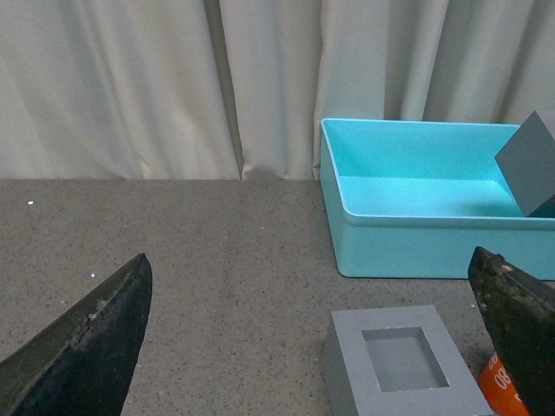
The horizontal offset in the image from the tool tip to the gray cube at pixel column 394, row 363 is 9 cm to the right.
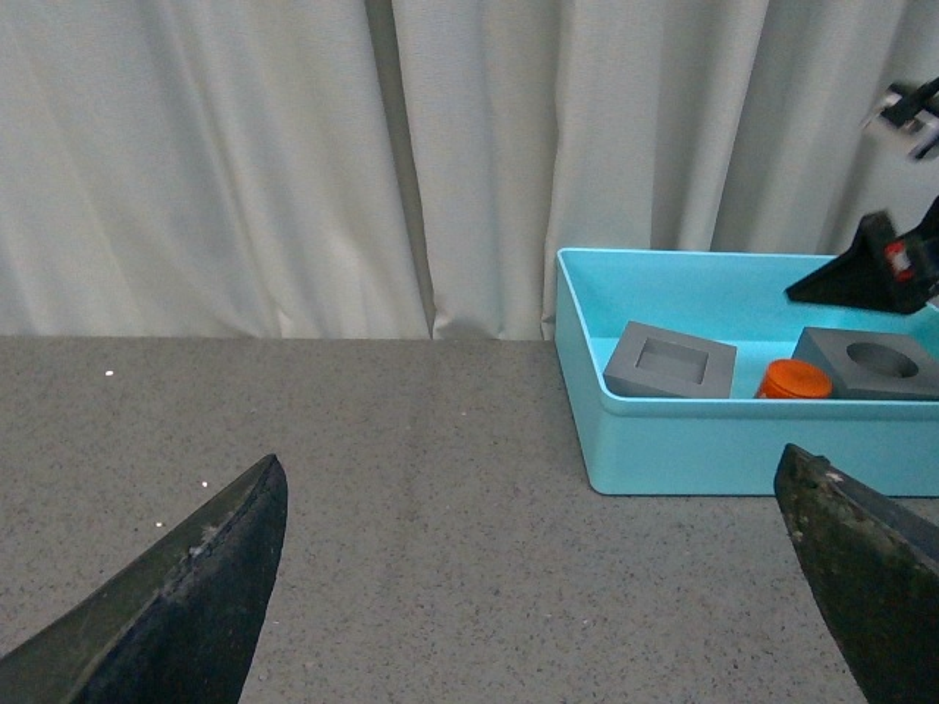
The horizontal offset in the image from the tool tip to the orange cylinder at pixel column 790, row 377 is 24 cm to the right.
